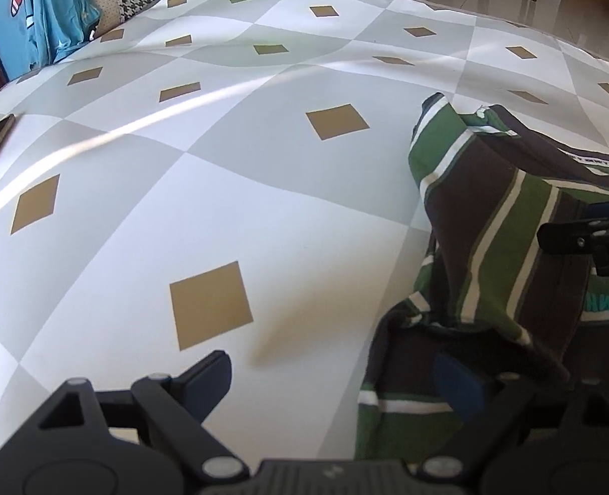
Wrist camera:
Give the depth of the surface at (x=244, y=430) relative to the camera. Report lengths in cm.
approximately 15.5 cm
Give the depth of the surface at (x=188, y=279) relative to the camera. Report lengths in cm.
approximately 20.8 cm
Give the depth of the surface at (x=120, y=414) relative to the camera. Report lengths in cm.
approximately 8.5 cm
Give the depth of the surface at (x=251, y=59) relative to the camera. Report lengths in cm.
approximately 43.4 cm
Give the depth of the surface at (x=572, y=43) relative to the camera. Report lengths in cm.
approximately 52.3 cm
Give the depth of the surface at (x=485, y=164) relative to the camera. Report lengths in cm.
approximately 23.2 cm
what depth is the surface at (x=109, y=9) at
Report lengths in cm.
approximately 55.0 cm
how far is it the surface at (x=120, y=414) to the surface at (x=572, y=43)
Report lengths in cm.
approximately 86.0 cm
